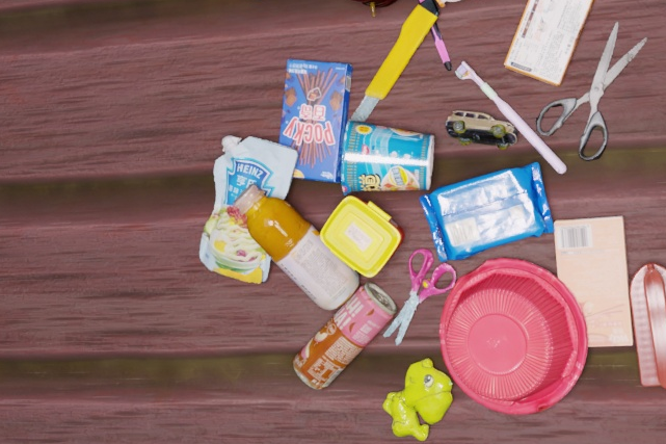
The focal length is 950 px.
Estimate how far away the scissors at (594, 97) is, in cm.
118.3
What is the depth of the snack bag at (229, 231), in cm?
126.5
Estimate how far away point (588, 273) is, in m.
1.16
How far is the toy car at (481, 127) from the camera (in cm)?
119.8
